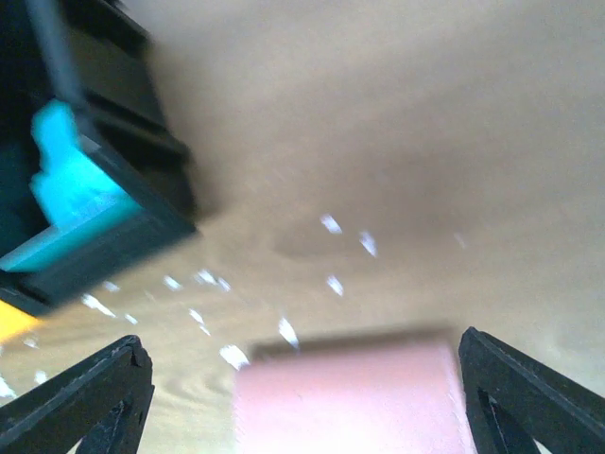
Which object, the point at column 111, row 404 or the point at column 118, row 73, has more distance to the camera? The point at column 118, row 73 is further.
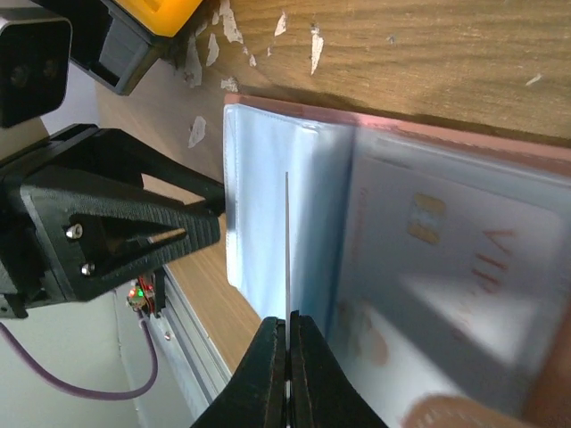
Which object, the point at column 96, row 69 or the point at column 484, row 114, has more distance to the camera? The point at column 96, row 69 is further.
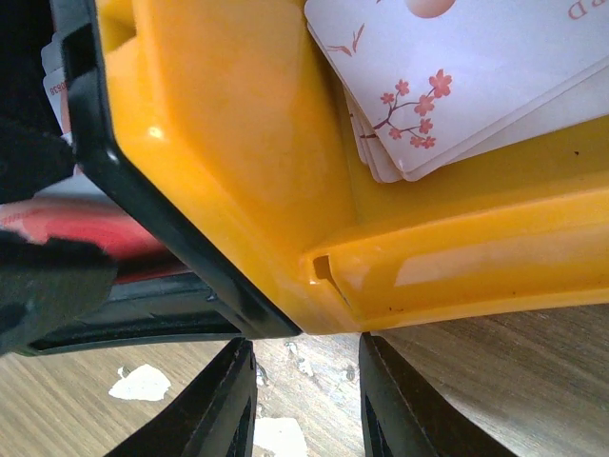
Which object, the point at column 231, row 170 or the point at column 510, row 419, has more distance to the camera? The point at column 510, row 419 is further.
